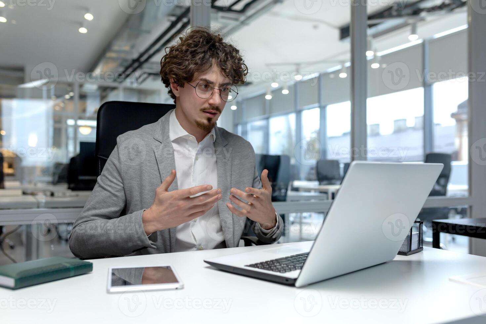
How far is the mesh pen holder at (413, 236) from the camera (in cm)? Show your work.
Endpoints: (422, 221), (403, 255)
Real size ≈ 11.0 cm
Size in the image = √((422 - 403)² + (255 - 221)²) = 39 px
Focal length ≈ 390 px
Depth = focal length · real size / size in the image = 390 · 11.0 / 39 = 110.0 cm
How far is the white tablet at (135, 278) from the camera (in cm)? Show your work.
Endpoints: (107, 287), (183, 284)
Real size ≈ 14.7 cm
Size in the image = √((183 - 107)² + (287 - 284)²) = 76 px
Depth = focal length · real size / size in the image = 390 · 14.7 / 76 = 75.4 cm
